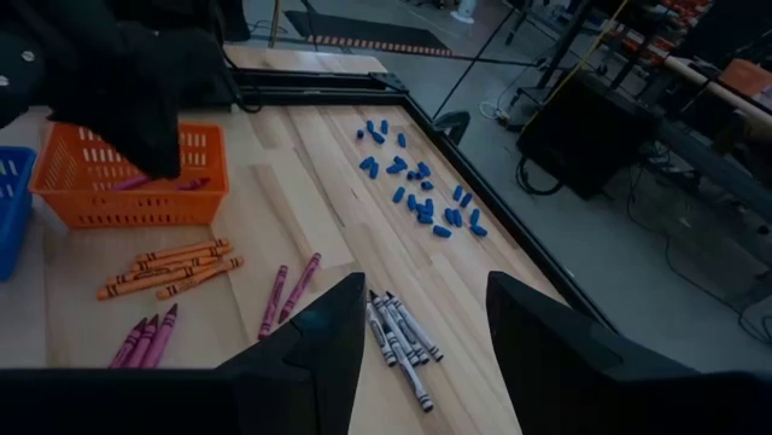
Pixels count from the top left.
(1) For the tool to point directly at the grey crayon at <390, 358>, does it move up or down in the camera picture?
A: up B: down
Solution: B
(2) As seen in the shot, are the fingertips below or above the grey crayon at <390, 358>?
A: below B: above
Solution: B
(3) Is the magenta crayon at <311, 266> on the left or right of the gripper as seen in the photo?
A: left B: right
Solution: A
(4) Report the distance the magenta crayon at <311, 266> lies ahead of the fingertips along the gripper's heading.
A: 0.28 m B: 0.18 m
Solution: A
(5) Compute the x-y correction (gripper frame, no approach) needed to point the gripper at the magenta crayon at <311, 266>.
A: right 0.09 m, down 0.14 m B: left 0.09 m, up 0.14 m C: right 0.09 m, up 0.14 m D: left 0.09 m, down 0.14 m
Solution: D
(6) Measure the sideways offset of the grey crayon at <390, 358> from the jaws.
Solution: Left 0.01 m.
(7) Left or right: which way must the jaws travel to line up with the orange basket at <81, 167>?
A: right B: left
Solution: B
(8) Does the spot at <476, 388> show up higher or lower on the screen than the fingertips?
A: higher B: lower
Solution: B
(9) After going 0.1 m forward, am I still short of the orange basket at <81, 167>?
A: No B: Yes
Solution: B
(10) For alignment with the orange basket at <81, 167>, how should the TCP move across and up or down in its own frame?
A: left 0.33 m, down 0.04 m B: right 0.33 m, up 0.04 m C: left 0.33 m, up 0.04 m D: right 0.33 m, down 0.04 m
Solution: A
